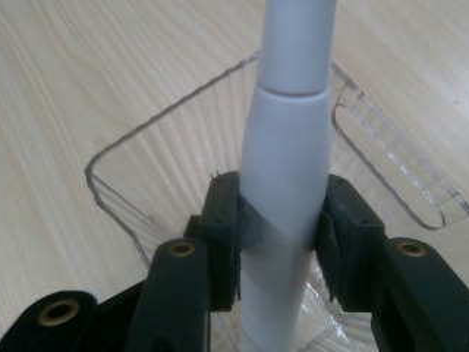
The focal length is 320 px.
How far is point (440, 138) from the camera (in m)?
0.233
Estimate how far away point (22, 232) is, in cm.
20.4
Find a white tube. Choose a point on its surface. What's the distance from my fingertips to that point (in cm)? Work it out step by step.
Where the fingertips would meet: pixel (272, 194), depth ≈ 11.2 cm
White tube: pixel (285, 157), depth ≈ 7.9 cm
Ahead = object depth − fingertip depth = 7.9 − 11.2 = -3.3 cm
Right of the fingertips ≈ 0.1 cm
Down from the fingertips ≈ -1.1 cm
Total distance = √(ahead² + right² + down²) = √((-3.3)² + 0.1² + (-1.1)²) = 3.5 cm
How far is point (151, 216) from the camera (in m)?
0.209
